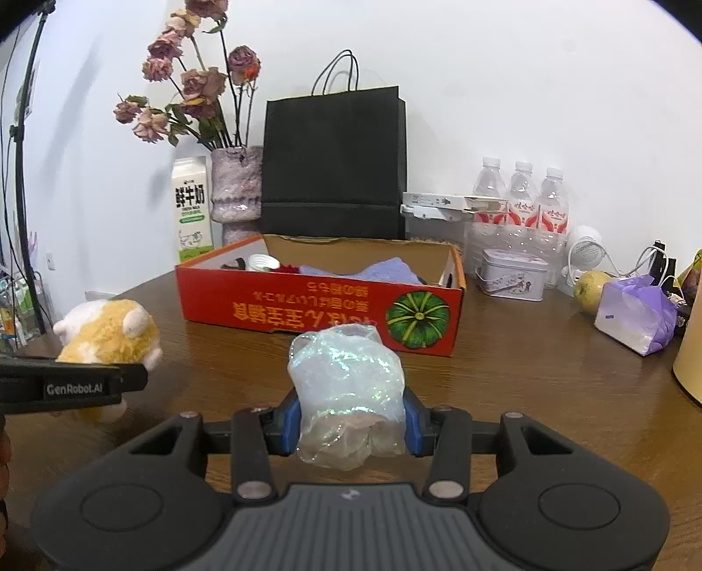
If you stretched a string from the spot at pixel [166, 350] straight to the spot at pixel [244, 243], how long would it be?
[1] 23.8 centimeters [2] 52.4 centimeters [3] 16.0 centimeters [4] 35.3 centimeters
1
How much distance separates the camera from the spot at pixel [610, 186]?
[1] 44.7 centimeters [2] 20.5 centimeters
1
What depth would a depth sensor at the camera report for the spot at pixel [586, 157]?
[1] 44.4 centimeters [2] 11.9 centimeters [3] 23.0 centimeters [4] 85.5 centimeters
1
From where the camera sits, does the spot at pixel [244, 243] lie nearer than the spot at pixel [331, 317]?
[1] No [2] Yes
1
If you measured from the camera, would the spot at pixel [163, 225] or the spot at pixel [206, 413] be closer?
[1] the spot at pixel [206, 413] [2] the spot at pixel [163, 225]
1
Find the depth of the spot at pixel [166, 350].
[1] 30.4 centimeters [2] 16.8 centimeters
1
